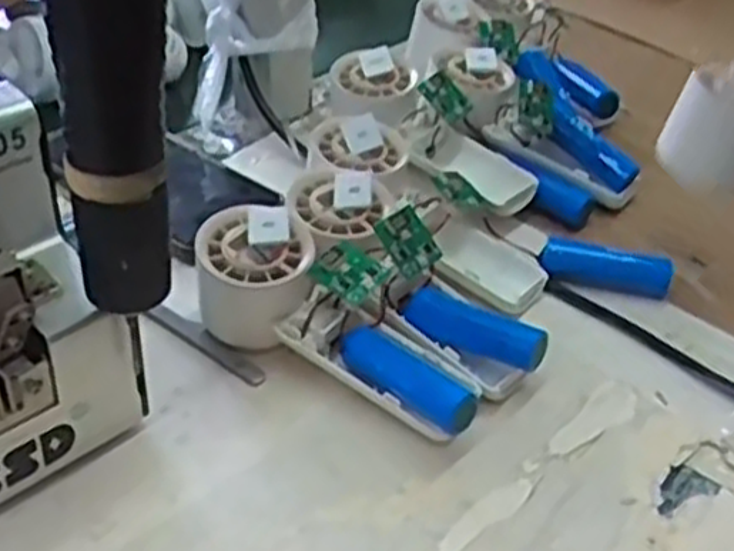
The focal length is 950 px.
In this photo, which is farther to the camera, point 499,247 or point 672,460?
point 499,247

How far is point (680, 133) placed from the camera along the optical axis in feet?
1.697

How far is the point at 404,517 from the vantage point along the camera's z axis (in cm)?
41.2

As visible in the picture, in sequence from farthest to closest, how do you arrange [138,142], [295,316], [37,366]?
[295,316]
[37,366]
[138,142]

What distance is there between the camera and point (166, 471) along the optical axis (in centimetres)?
43.2

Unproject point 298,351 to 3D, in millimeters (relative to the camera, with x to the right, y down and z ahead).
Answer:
(-34, 38, 472)

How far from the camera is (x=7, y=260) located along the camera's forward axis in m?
0.381

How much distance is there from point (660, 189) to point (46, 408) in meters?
0.373

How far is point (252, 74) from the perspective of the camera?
2.119ft

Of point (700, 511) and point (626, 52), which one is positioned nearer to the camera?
point (700, 511)

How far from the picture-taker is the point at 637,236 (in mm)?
601

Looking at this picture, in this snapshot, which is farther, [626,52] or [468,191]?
[626,52]

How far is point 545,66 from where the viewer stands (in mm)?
680

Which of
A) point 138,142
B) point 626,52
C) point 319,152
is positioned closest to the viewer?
point 138,142

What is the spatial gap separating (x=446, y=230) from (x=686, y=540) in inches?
8.58

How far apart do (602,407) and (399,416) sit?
0.104 metres

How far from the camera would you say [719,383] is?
477mm

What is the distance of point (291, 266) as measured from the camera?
18.58 inches

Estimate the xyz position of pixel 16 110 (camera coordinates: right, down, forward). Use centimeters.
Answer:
(-13.8, -6.5, 38.3)

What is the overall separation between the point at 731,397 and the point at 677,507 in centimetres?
7.6

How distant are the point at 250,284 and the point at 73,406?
0.100m

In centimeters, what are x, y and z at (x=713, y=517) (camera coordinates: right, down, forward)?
(15.5, 10.8, 42.0)

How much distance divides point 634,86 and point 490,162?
0.259m
